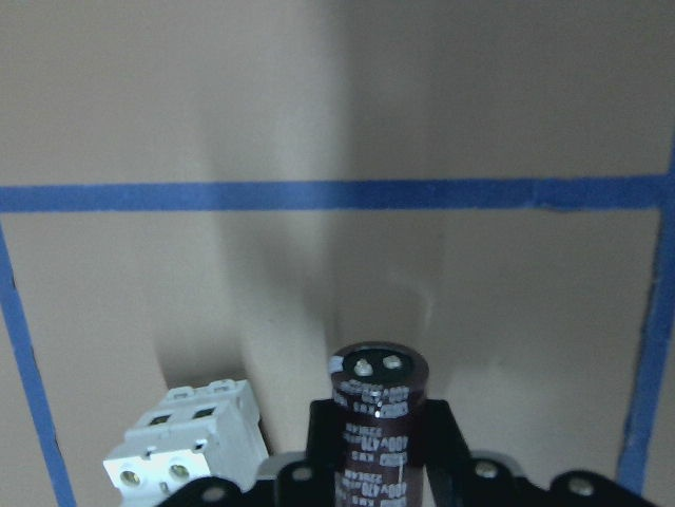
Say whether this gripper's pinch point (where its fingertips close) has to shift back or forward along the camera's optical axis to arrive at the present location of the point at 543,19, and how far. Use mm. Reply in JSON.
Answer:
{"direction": "back", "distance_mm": 19}

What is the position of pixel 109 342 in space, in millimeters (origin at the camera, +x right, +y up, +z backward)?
(-94, -36, -197)

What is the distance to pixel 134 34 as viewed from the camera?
0.160 meters

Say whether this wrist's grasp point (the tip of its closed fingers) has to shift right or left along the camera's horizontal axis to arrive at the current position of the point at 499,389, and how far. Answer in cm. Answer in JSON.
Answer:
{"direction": "right", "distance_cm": 4.7}

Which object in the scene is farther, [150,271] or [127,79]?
[150,271]

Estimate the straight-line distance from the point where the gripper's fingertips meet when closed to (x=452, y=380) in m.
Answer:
0.039

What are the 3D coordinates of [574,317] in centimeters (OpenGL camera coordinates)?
(8.1, -2.2, -16.9)

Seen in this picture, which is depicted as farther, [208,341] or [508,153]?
[208,341]

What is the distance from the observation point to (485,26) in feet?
0.473

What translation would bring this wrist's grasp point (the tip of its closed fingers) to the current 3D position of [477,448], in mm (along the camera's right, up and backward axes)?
(41, -18, -31)

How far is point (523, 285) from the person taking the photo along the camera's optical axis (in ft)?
0.552

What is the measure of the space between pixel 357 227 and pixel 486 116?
0.055m

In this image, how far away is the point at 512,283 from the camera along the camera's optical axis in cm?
16.9

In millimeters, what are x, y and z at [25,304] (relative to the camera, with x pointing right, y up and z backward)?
(-128, -21, -196)

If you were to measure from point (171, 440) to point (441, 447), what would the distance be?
90 millimetres

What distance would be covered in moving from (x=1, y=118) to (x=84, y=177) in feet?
0.119

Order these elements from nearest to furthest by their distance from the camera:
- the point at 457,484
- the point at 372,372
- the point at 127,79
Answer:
the point at 457,484, the point at 372,372, the point at 127,79

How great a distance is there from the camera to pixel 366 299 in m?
0.177

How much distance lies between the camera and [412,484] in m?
0.145

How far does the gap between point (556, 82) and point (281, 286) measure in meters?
0.113

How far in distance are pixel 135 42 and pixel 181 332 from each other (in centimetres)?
10.5

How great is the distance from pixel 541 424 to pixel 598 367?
3.1cm

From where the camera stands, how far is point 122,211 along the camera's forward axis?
0.590 ft

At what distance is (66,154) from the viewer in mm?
176

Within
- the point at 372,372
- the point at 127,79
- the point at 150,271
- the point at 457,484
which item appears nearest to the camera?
the point at 457,484

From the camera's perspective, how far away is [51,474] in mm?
221

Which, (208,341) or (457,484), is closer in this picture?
(457,484)
